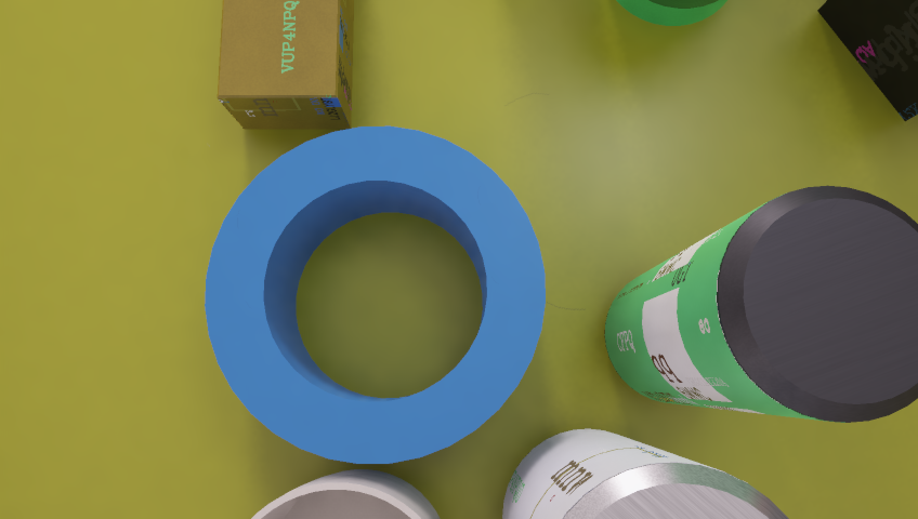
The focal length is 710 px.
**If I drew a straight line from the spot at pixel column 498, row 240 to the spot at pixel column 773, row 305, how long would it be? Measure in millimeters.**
107 mm.

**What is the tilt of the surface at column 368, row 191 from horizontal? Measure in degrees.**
90°.

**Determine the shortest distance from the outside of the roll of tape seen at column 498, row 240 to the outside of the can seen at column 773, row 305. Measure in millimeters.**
29 mm.

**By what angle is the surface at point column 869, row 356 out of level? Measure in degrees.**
0°.

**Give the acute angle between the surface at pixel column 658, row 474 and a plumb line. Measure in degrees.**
45°.

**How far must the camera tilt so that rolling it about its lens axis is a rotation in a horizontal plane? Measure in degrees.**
10°.

